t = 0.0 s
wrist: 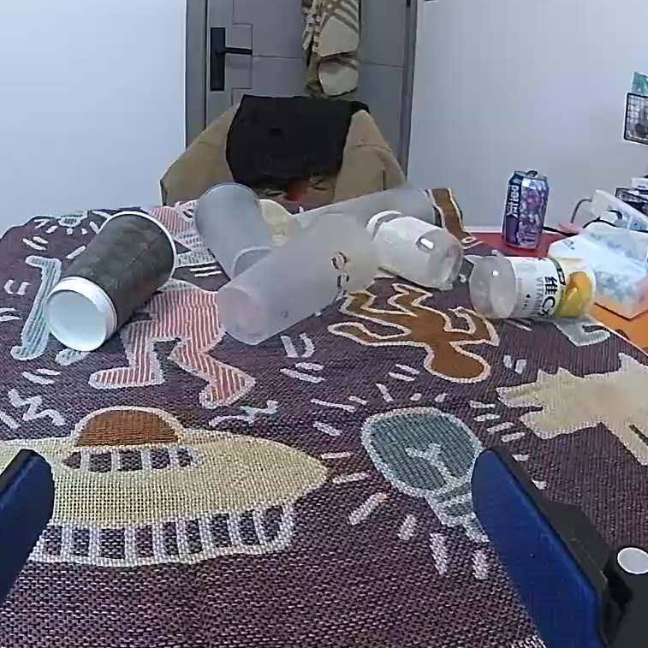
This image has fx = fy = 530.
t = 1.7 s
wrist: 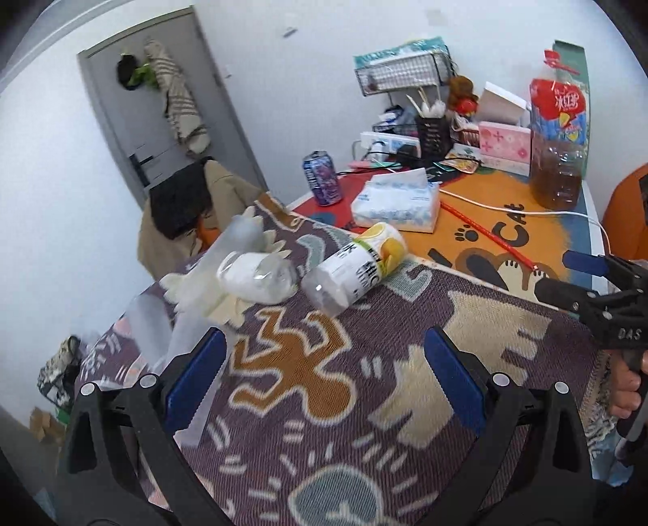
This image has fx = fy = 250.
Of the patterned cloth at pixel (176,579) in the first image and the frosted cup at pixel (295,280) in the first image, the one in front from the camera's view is the patterned cloth.
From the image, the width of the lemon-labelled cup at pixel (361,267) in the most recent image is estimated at 6.0 centimeters.
